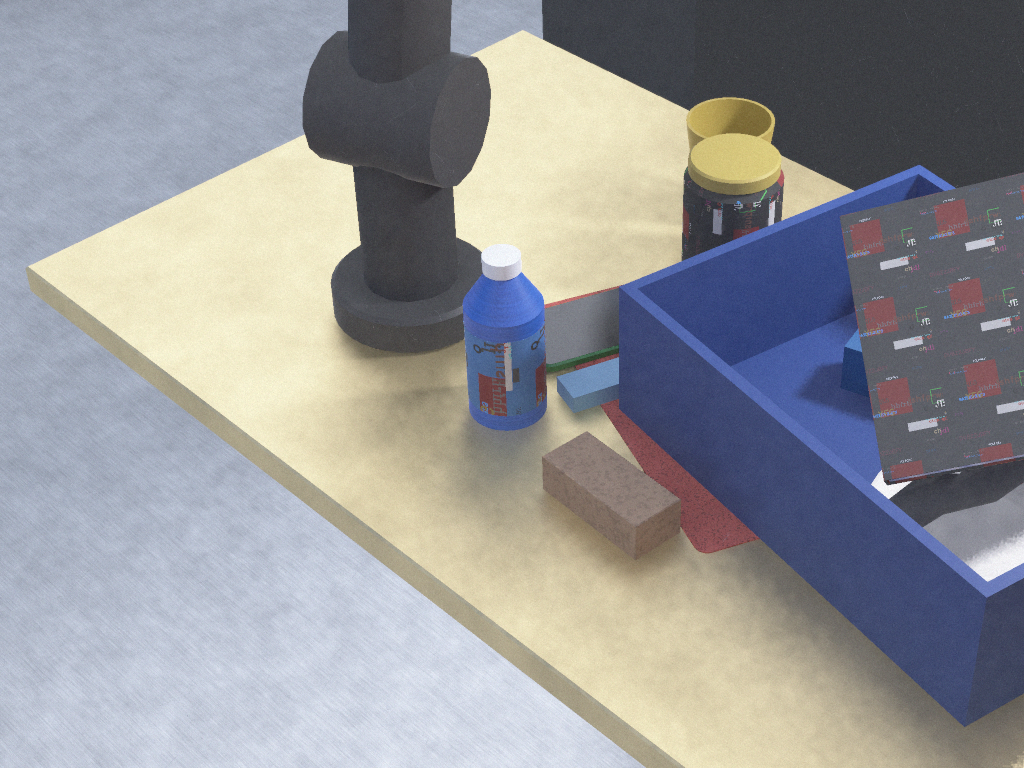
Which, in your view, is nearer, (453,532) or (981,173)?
(453,532)

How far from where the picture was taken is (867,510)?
1259 mm

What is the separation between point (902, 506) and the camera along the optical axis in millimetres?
1337

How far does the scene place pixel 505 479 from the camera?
4.796 feet

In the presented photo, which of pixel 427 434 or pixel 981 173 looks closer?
pixel 427 434

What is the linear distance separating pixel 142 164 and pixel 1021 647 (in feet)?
8.742

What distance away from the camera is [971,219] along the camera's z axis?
1.356 meters

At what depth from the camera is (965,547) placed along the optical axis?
4.510 feet

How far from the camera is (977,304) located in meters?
1.336

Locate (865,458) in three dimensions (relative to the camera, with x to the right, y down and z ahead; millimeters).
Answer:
(271, 57, 1460)

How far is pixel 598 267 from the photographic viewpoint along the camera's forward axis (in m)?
1.677

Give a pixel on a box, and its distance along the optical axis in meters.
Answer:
(611, 495), 1.392 meters

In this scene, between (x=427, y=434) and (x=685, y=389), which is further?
(x=427, y=434)

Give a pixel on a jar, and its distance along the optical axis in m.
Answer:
[729,191], 1.574 m

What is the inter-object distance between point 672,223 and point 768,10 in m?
0.518

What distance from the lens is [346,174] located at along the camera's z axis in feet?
5.940

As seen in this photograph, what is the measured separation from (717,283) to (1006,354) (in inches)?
10.13

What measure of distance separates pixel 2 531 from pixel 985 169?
1.565 metres

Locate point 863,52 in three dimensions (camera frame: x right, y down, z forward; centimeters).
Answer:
(38.1, -35.9, 206.3)
